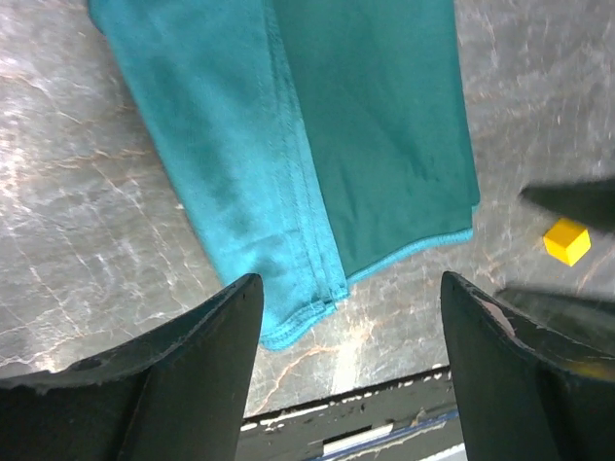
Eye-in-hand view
(1) Distance of the spot at pixel (x=270, y=263) relative to the spot at pixel (x=351, y=435) in centimeters? Round it.
Solution: It's about 20 centimeters.
(2) Report the depth value at the spot at pixel (x=446, y=178). Measure in centimeters. Round it.
Solution: About 26 centimeters from the camera.
(3) What depth would a depth sensor at the camera report for the spot at pixel (x=253, y=117) in centimeters? Round it.
Solution: That's 21 centimeters.
(4) distance from camera to the spot at pixel (x=505, y=62) in centimeters? Round it.
Solution: It's about 25 centimeters away.
(5) What's the z-distance of the spot at pixel (x=365, y=43) from the camera in centimeters? Round it.
Solution: It's about 21 centimeters away.
